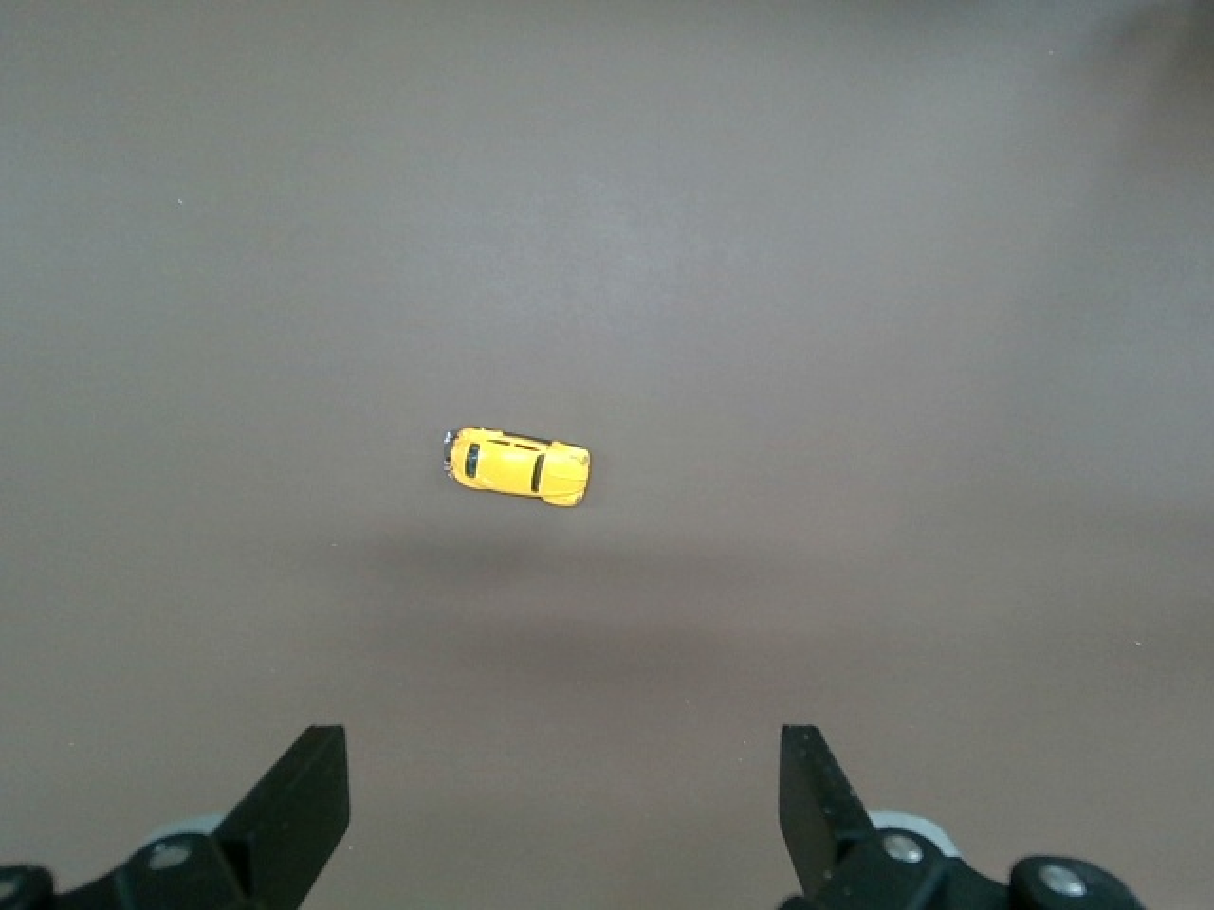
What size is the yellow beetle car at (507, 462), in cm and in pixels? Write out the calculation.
Real size ≈ 11.1 cm
Edge pixels: (444, 449), (587, 479)
Apparent size = √((587 - 444)² + (479 - 449)²) = 146 px
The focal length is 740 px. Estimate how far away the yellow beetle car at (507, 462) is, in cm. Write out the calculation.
Distance from the camera = focal length × real size / apparent size = 740 × 11.1 / 146 = 56.3 cm
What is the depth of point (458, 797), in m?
0.618
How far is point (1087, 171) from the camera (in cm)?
56.1
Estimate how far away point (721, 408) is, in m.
0.580
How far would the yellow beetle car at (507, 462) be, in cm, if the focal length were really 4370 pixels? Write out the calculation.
Distance from the camera = focal length × real size / apparent size = 4370 × 11.1 / 146 = 332.2 cm
